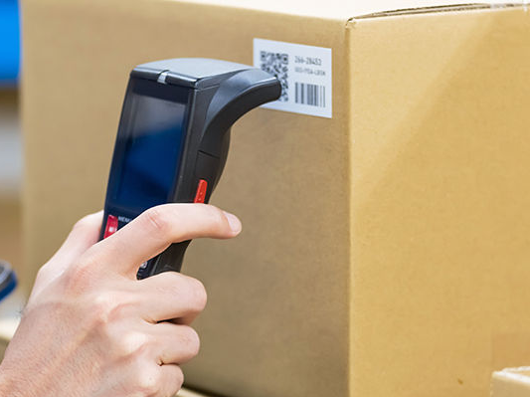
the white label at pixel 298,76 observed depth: 95 cm.
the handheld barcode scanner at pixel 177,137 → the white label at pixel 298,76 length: 9 cm.
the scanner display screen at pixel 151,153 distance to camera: 93 cm.
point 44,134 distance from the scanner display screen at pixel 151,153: 21 cm.
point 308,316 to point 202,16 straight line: 19 cm.
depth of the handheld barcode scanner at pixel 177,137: 92 cm.
